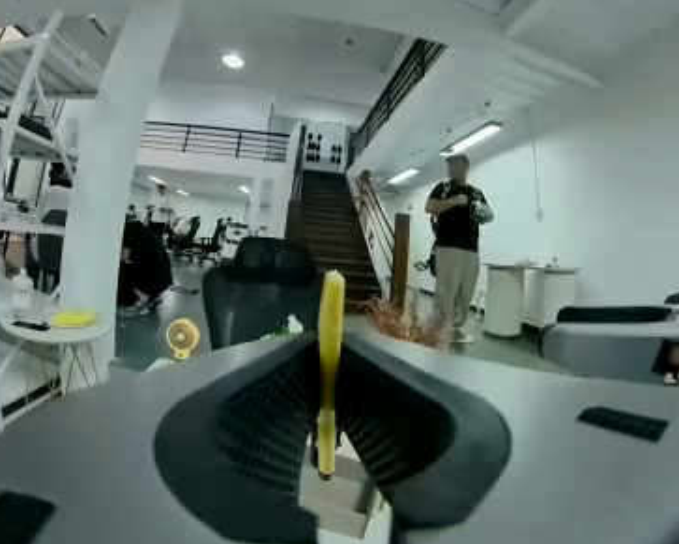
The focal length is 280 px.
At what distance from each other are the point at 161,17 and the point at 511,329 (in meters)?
3.986

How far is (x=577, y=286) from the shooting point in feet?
7.567

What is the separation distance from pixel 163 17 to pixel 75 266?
1.554 m

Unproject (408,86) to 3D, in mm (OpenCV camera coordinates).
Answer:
(1022, -2556, 3335)

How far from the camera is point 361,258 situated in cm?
451.9

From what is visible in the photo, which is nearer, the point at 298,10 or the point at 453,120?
the point at 298,10

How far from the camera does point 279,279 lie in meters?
1.138

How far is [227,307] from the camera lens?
1.035m

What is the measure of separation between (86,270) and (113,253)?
181mm

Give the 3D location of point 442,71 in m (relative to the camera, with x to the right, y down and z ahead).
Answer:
(1.094, -1.973, 2.293)

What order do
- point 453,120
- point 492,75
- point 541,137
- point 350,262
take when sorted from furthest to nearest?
point 350,262
point 453,120
point 541,137
point 492,75

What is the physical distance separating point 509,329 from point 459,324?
0.623 metres

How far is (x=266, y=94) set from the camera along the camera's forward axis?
19.797ft

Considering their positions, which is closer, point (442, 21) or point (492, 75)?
point (442, 21)

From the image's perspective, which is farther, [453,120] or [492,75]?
[453,120]

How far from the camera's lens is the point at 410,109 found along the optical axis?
3.179m

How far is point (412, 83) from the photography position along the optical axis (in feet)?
10.396

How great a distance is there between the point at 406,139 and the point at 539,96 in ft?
6.460

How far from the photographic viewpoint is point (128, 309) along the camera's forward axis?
223.7 centimetres

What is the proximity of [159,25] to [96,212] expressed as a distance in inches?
46.83

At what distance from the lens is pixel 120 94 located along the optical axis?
1063 millimetres

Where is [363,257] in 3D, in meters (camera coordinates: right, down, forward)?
(0.387, -0.230, 4.536)

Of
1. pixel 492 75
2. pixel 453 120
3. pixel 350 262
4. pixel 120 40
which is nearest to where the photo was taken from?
pixel 120 40
